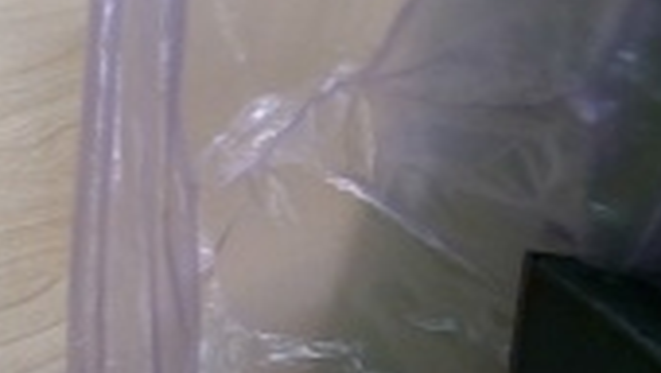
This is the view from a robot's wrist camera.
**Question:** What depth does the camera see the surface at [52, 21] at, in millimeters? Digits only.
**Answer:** 288

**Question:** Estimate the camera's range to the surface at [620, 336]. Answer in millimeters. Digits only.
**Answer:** 87

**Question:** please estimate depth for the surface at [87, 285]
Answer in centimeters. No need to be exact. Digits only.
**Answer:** 20

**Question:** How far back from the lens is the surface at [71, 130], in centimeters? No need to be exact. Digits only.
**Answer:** 25

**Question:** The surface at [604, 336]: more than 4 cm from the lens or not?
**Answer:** Yep

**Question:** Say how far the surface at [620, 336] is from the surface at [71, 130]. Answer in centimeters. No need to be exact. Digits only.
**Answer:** 20

